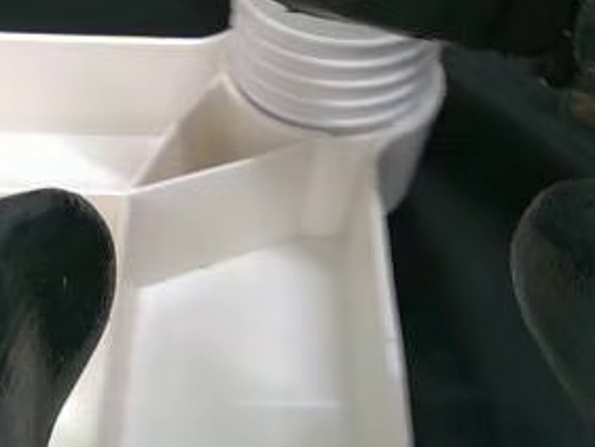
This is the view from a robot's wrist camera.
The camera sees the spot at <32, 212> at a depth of 8.8 cm.
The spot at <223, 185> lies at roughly 20.9 cm from the camera.
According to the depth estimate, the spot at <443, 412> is 21.5 cm from the camera.
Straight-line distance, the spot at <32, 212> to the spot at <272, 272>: 13.8 cm.
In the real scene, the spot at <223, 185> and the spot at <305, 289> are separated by 3.4 cm, point to point.
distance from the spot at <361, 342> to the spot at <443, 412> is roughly 2.9 cm
